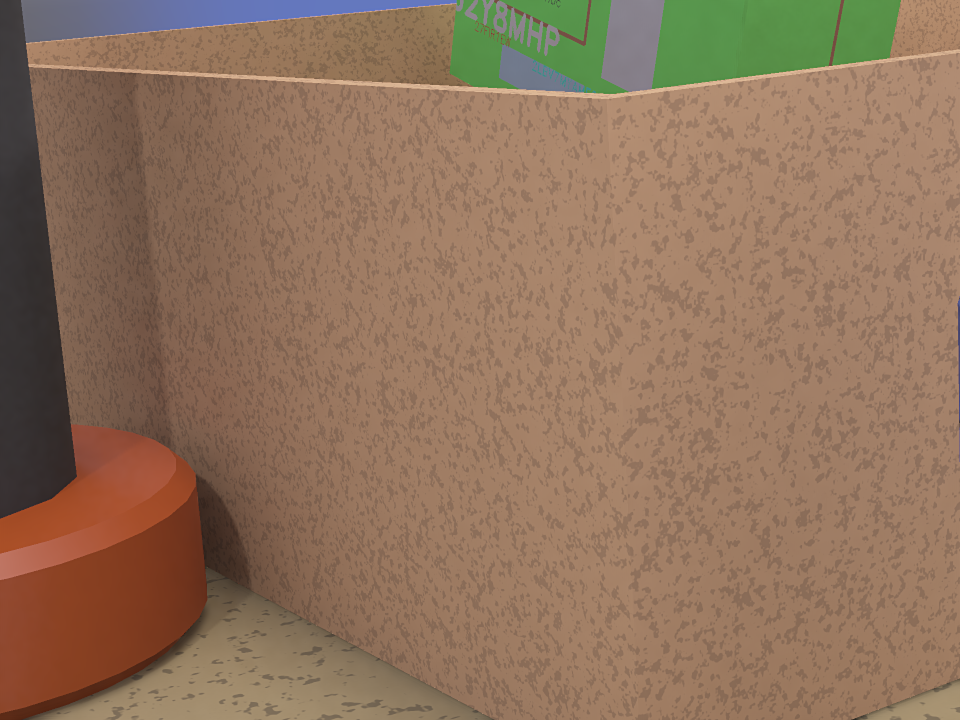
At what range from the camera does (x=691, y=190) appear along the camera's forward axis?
31.6cm

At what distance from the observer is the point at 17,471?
0.404m

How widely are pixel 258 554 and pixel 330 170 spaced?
105 mm

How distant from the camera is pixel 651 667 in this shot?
0.326m

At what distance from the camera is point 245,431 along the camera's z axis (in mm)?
437

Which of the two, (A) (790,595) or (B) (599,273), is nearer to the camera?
(B) (599,273)

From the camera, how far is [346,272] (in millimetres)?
384

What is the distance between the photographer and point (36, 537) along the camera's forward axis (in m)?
0.386

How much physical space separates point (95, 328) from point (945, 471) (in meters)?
0.238

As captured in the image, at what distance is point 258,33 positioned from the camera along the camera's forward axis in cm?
70.3

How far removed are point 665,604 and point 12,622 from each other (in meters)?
0.134

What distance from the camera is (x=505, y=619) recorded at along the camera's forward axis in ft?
1.171

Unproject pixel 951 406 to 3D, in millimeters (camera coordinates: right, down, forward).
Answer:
(88, 9, 359)

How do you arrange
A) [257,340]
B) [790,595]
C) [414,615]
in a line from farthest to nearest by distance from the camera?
[257,340], [414,615], [790,595]

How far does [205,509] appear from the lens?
464 millimetres

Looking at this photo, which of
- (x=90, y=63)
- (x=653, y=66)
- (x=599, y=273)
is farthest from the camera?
(x=90, y=63)

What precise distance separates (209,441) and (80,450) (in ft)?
0.099

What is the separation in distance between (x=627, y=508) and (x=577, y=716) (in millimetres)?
46

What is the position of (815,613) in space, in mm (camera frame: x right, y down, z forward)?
(61, 46, 347)

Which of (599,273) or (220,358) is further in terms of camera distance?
(220,358)

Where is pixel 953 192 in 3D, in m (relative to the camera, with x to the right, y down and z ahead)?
(0.087, -0.031, 0.351)

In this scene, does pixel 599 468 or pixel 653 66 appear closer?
pixel 599 468
